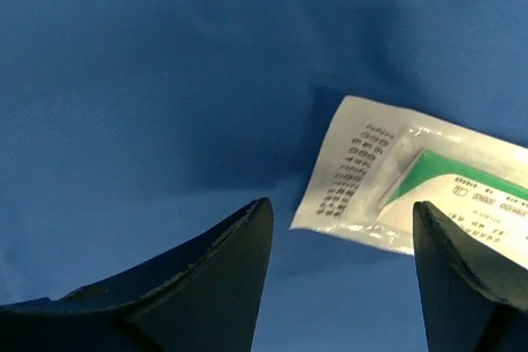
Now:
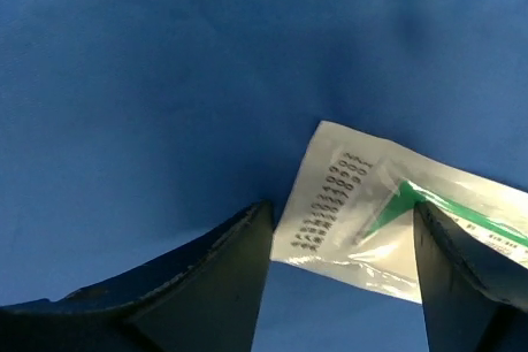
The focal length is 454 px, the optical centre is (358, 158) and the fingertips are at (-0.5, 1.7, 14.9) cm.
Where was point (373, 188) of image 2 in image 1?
[395, 158]
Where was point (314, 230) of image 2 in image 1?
[337, 199]
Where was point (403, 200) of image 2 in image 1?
[423, 169]
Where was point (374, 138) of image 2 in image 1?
[398, 109]
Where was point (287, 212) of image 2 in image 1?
[312, 182]
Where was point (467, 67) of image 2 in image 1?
[498, 26]
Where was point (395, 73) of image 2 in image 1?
[428, 34]
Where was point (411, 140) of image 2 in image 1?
[436, 107]
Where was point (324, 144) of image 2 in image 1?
[348, 118]
